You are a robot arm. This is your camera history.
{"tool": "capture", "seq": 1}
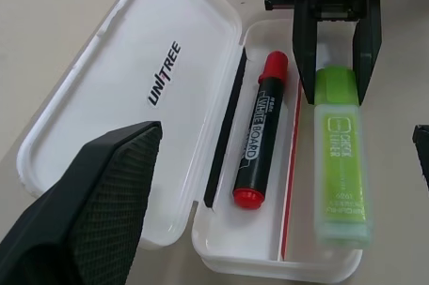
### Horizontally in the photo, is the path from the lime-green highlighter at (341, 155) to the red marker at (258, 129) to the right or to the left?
left

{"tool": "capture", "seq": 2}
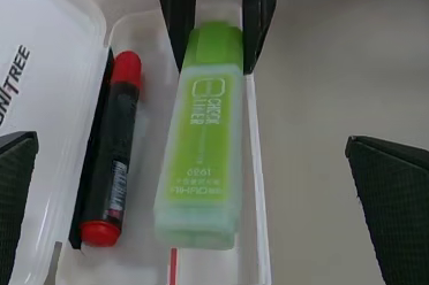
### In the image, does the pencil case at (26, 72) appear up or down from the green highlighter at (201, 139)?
up

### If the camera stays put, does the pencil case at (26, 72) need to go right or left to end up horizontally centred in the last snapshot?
right

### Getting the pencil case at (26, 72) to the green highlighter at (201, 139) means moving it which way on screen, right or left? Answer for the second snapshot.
right

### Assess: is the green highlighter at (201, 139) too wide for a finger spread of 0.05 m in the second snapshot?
No

